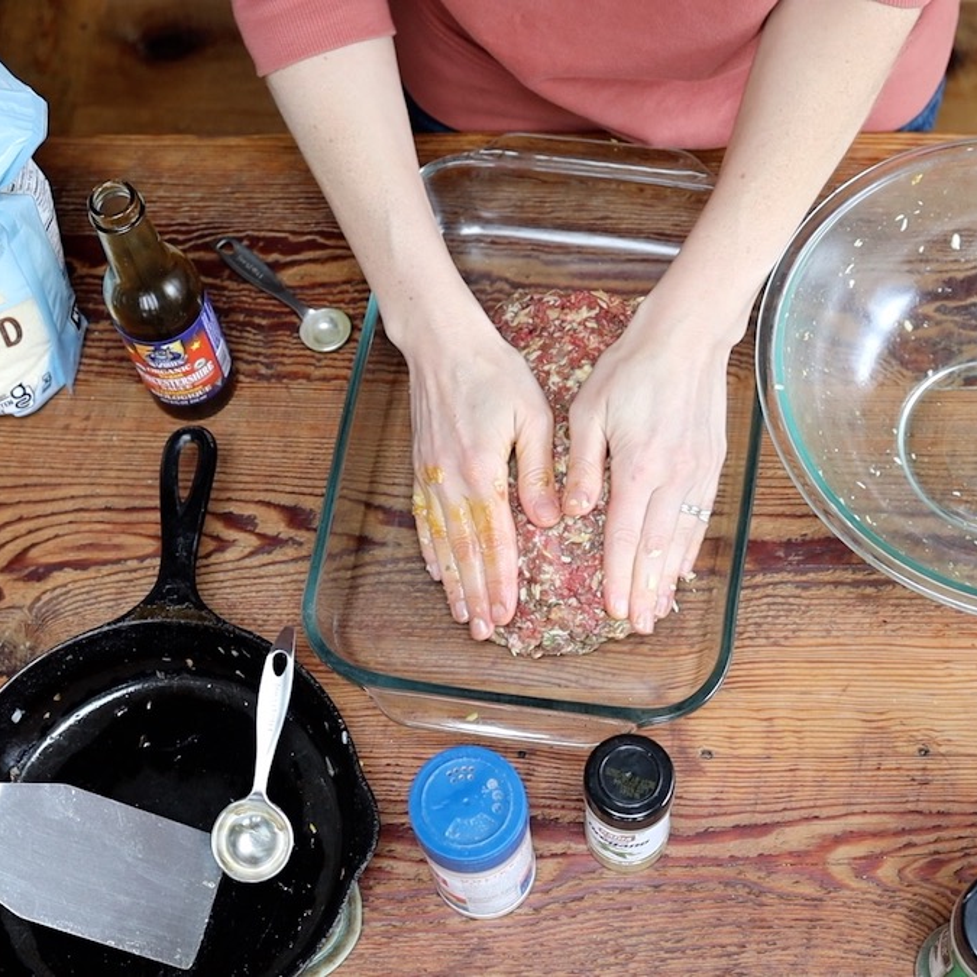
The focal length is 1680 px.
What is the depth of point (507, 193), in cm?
101.4
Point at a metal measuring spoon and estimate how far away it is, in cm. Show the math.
Pixel: (254, 814)
Edge pixels: (245, 880), (285, 628)
Size in pixels = √((285 - 245)² + (880 - 628)²) = 255 px
True size ≈ 12.7 cm
Depth = focal length × true size / size in pixels = 1680 × 12.7 / 255 = 83.7 cm
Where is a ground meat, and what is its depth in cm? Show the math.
Pixel: (573, 537)
Edge pixels: (559, 653), (563, 291)
Size in pixels = √((563 - 559)² + (653 - 291)²) = 362 px
True size ≈ 19.3 cm
Depth = focal length × true size / size in pixels = 1680 × 19.3 / 362 = 89.6 cm
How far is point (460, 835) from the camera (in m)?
0.75
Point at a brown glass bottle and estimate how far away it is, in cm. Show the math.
Pixel: (159, 309)
Edge pixels: (103, 183), (209, 414)
Size in pixels = √((209 - 103)² + (414 - 183)²) = 254 px
True size ≈ 13.6 cm
Depth = focal length × true size / size in pixels = 1680 × 13.6 / 254 = 90.0 cm
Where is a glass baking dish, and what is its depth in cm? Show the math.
Pixel: (371, 465)
Edge pixels: (479, 736), (573, 141)
Size in pixels = √((573 - 479)² + (736 - 141)²) = 602 px
True size ≈ 33.3 cm
Depth = focal length × true size / size in pixels = 1680 × 33.3 / 602 = 92.9 cm
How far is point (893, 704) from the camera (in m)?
0.87
